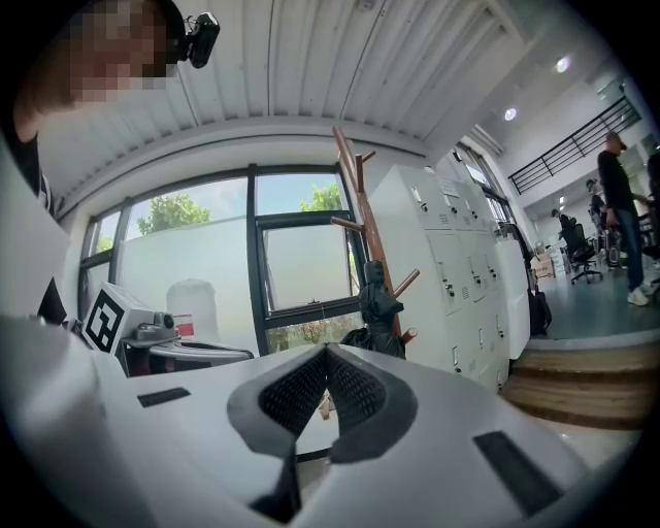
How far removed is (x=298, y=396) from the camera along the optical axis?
0.07 m

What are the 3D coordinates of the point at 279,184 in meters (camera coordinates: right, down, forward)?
(-0.492, -0.812, 1.406)

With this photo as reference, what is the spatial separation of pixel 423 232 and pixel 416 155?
5.515ft

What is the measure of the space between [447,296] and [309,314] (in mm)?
920

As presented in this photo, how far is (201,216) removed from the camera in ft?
3.79

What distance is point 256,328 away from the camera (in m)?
1.02

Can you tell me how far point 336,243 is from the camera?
58.51 inches

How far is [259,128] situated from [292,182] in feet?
1.96

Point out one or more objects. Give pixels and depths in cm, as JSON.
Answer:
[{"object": "umbrella", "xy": [378, 310], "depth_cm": 27.4}, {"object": "stand", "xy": [372, 240], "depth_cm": 36.1}]

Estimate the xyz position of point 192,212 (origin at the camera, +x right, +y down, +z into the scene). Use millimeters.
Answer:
(-1284, -495, 1139)

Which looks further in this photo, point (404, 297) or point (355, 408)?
point (404, 297)

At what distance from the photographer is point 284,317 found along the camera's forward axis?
1114 mm

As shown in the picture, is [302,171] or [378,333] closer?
[378,333]

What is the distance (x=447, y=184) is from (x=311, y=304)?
1.39 metres

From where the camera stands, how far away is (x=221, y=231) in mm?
1165

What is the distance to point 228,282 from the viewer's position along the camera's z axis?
3.582ft

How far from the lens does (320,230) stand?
1429 millimetres

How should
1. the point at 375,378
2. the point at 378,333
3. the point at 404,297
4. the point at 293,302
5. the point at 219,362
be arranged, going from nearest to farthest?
the point at 375,378
the point at 219,362
the point at 378,333
the point at 404,297
the point at 293,302
